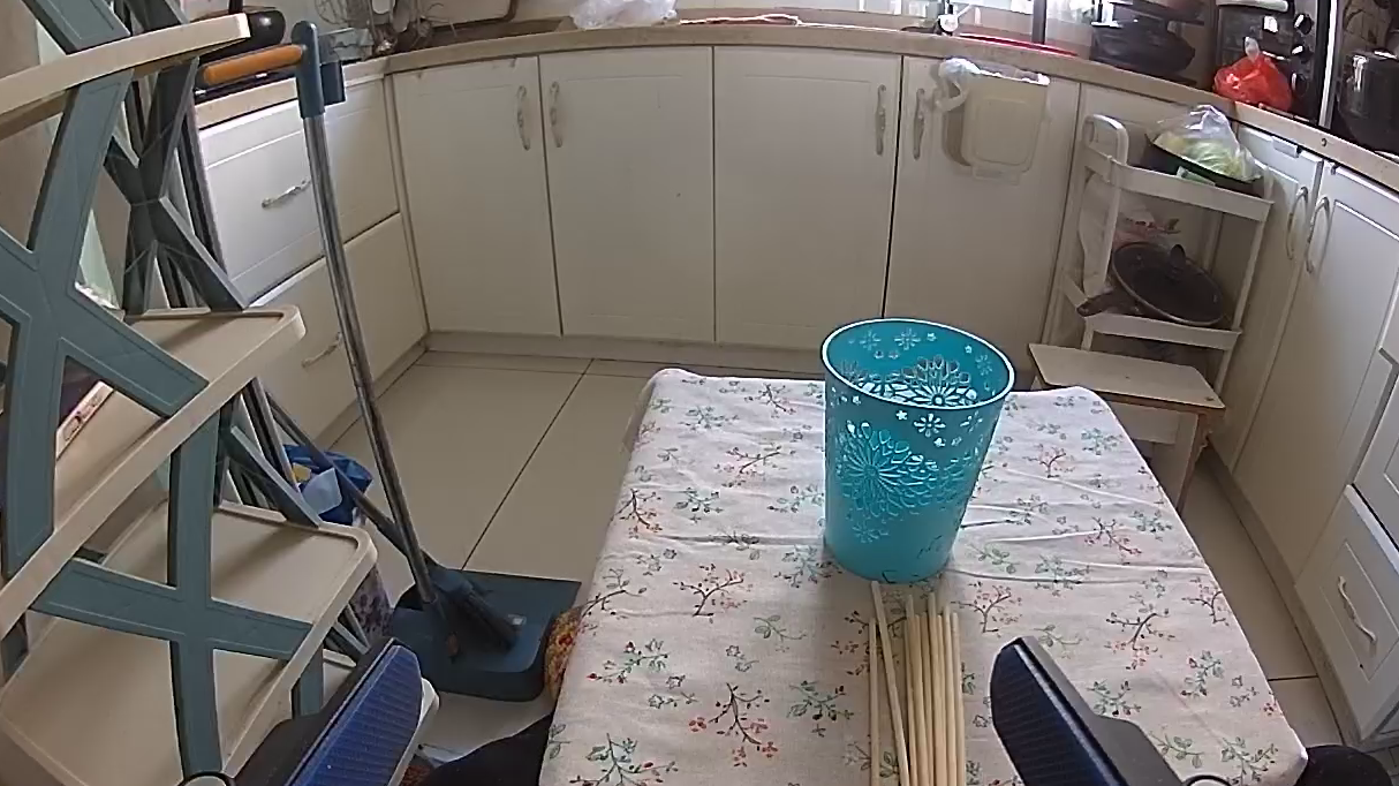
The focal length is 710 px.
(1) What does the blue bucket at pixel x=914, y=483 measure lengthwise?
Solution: 193 mm
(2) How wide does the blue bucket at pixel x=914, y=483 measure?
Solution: 108 mm
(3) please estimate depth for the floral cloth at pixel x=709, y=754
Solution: 381 mm
